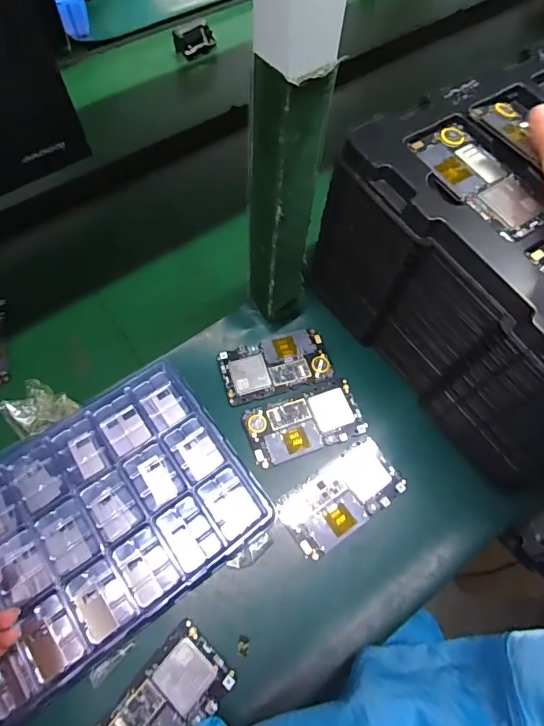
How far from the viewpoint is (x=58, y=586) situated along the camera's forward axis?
40.7 cm

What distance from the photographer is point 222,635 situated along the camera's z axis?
1.373ft

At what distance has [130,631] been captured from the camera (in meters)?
0.402

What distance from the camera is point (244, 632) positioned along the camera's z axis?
16.64 inches

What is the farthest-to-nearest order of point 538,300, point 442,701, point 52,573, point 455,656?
1. point 52,573
2. point 538,300
3. point 455,656
4. point 442,701

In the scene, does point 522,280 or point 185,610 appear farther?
point 185,610

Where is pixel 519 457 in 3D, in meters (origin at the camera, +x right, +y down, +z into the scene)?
(0.229, 0.087, 0.435)

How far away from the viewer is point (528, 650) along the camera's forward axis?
236mm

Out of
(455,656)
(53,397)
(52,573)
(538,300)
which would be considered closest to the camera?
(455,656)

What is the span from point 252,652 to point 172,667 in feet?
0.231

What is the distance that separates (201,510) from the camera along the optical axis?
17.42 inches

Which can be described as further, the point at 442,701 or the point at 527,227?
the point at 527,227

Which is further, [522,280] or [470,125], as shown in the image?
[470,125]

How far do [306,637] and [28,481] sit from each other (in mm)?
302

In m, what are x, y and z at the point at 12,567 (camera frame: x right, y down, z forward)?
(-0.237, 0.186, 0.412)

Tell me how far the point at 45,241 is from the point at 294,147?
0.460 m

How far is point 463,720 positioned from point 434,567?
0.727ft

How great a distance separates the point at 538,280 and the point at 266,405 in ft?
0.930

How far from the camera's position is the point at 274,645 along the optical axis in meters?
0.417

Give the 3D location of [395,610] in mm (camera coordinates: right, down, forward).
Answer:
(112, 226, 432)

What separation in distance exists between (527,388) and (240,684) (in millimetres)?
344

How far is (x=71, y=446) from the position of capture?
457 mm

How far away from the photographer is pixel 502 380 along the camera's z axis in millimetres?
382
